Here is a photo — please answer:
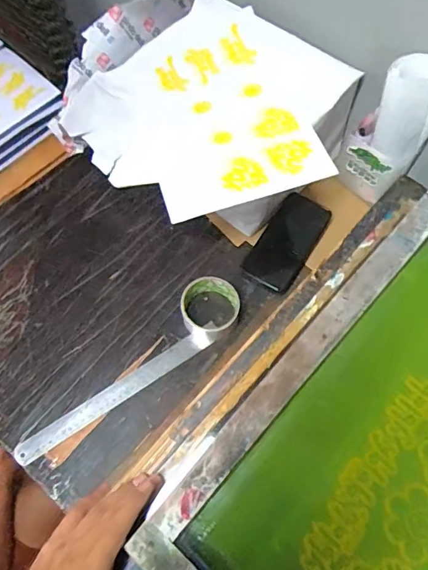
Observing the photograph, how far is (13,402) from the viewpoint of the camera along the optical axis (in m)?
0.62

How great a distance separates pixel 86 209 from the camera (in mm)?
759

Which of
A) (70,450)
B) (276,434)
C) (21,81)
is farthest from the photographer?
(21,81)

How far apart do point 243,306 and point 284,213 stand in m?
0.17

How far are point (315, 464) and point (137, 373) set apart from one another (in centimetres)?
28.7

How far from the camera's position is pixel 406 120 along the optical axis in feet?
1.97

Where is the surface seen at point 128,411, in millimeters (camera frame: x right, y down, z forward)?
(-119, 178, 619)

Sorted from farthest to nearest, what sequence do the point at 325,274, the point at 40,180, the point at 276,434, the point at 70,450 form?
the point at 40,180, the point at 70,450, the point at 325,274, the point at 276,434

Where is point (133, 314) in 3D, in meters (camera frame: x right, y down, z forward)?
(-0.122, 0.046, 0.679)

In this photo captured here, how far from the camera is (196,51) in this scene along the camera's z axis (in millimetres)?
700

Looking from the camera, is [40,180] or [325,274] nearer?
[325,274]

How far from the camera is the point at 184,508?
0.39 m

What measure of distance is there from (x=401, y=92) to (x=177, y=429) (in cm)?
49.2

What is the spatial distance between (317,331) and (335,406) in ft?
0.30

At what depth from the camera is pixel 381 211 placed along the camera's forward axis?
21.97 inches

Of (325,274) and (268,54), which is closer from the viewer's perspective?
(325,274)

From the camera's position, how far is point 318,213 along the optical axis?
718mm

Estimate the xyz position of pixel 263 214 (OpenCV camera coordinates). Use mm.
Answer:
(75, -107, 696)

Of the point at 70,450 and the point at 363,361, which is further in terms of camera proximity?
the point at 70,450

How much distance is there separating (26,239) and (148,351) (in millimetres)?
287

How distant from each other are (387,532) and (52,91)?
0.99 meters

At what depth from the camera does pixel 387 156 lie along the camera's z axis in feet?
2.15

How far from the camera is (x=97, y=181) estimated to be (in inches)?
30.02
